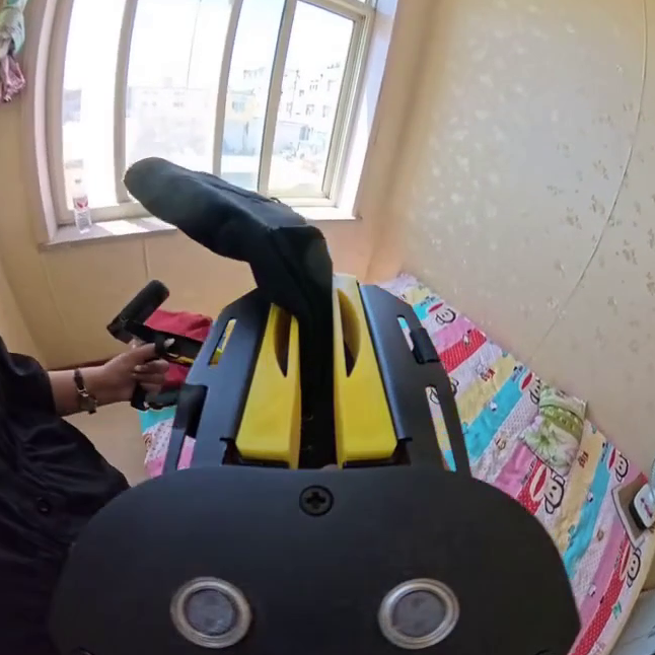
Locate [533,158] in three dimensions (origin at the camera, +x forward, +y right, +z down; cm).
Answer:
(109.5, 112.3, -84.1)

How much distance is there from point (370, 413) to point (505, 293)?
1.73 m

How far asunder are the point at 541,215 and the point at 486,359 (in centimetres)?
83.3

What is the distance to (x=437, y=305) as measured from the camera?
5.687 ft

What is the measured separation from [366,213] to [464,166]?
0.77 m

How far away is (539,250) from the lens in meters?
1.23

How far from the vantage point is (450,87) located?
1.29 m

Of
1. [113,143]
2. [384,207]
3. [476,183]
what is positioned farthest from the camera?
[384,207]

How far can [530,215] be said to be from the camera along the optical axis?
121.7 centimetres

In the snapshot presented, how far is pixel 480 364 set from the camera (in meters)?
1.40

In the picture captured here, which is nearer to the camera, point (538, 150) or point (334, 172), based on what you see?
point (538, 150)

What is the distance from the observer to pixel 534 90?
928mm

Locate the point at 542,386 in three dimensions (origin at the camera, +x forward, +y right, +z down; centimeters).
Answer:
(133.8, 121.0, 37.8)

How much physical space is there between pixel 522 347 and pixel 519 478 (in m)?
0.75

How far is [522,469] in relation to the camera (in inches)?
40.51

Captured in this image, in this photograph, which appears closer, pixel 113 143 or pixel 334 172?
pixel 113 143

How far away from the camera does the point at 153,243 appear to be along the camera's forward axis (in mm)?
1273

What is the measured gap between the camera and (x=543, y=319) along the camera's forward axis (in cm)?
130.1

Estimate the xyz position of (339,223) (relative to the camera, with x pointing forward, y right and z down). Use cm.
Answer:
(185.0, 8.5, -70.8)

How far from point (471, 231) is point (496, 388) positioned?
917mm

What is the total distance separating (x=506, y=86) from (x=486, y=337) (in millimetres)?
1499

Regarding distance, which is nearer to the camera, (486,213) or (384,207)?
(486,213)

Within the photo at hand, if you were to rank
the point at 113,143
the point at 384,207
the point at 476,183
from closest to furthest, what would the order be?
the point at 113,143, the point at 476,183, the point at 384,207
